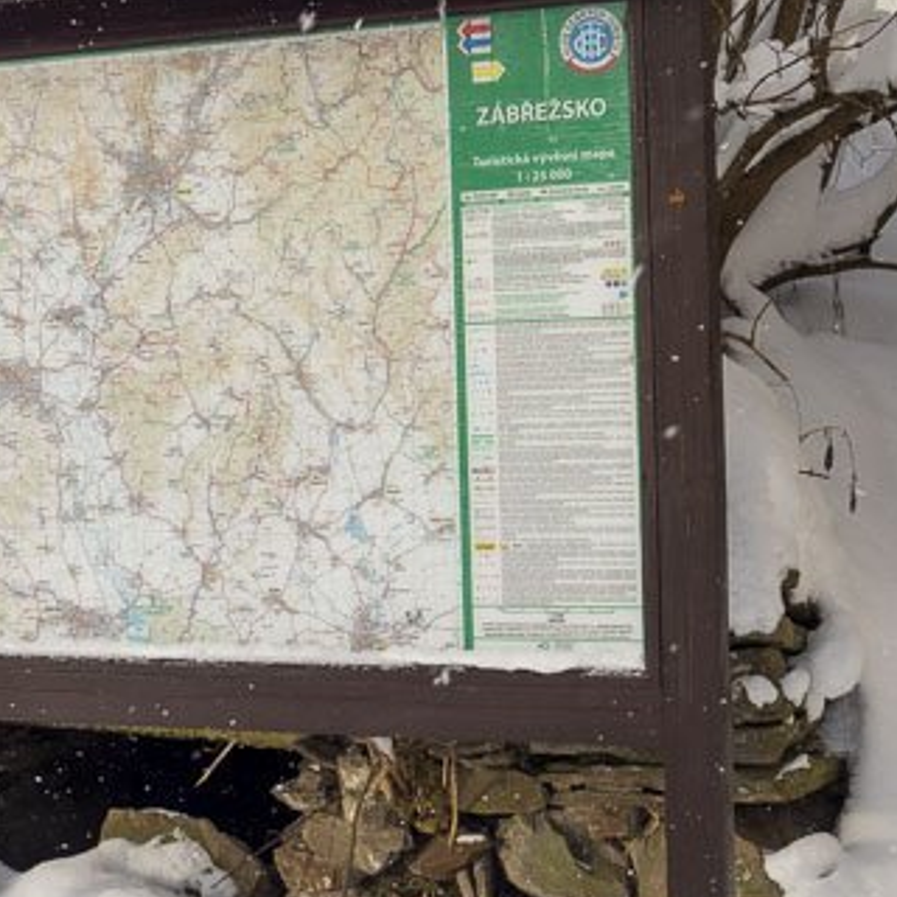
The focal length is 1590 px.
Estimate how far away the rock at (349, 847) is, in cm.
432.0
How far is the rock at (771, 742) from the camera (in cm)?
413.7
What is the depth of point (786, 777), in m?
4.137
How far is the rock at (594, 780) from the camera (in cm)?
417.6
